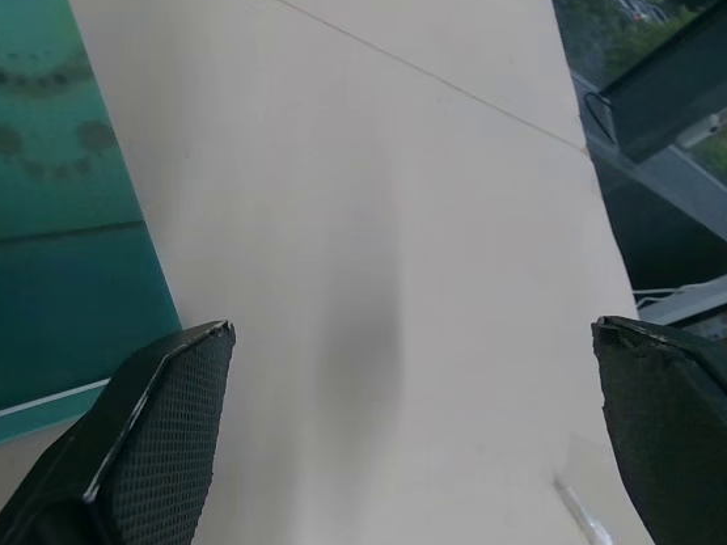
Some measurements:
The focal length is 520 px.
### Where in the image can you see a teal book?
(30,206)

